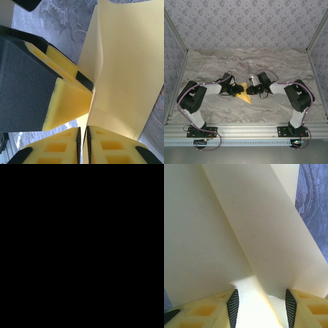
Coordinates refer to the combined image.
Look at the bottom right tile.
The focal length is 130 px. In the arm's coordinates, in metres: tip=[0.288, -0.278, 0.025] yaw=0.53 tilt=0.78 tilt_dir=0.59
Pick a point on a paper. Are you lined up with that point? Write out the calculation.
Paper: at (251, 232)
Going straight down, the gripper lands at: (249, 287)
Error right in the picture ≈ 0.001 m
Error up in the picture ≈ 0.045 m
Picture right, in the arm's axes = (cos(yaw), sin(yaw)) = (cos(0.53), sin(0.53)) = (0.863, 0.506)
Picture up, in the arm's axes = (-sin(yaw), cos(yaw)) = (-0.506, 0.863)
Move = error right * picture right + error up * picture up = 0.001 * (0.863, 0.506) + 0.045 * (-0.506, 0.863) = (-0.022, 0.039) m
New position = tip + move = (0.288, -0.278) + (-0.022, 0.039) = (0.266, -0.239) m
Distance to move = sqrt((-0.022)^2 + 0.039^2) = 0.045 m
Lined up (within 0.02 m)? 0.045 >= 0.02, so no
